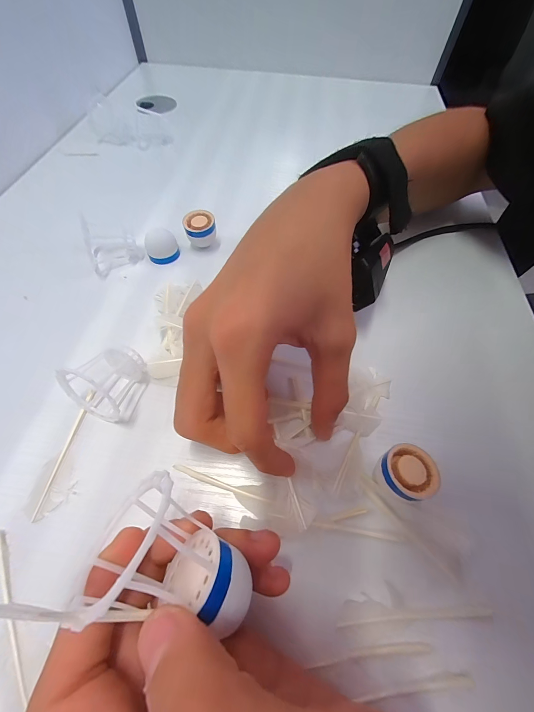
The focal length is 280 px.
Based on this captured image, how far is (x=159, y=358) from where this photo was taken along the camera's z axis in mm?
184

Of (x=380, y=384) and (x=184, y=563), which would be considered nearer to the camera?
(x=184, y=563)

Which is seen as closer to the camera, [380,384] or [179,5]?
[380,384]

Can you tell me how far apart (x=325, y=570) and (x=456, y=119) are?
0.31 metres

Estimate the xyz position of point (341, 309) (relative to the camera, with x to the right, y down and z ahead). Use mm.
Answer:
(35, -22, 130)

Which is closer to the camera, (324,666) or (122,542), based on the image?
(122,542)

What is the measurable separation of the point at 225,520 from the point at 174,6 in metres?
0.78

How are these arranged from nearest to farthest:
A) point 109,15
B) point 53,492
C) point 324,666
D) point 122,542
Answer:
1. point 122,542
2. point 324,666
3. point 53,492
4. point 109,15

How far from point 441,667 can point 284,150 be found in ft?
2.74

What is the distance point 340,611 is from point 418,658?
3.6 centimetres

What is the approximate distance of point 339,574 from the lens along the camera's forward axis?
13.6 cm

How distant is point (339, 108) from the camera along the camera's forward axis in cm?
54.5

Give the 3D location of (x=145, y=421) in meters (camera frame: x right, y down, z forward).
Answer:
(-0.075, 0.040, 0.173)

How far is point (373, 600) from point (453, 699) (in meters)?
0.04

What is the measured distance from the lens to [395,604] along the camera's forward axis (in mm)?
131

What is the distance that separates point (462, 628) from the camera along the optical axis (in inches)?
4.98

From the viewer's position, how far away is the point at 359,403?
173 millimetres

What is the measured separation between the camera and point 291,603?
0.13 metres

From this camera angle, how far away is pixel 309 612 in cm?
12.8

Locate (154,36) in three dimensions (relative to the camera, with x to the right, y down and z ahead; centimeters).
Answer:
(-21.9, -62.2, 54.6)

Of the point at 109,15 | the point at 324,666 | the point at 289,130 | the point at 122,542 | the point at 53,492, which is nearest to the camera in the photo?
the point at 122,542

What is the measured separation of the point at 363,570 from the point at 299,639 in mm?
41

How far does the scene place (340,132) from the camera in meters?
0.61
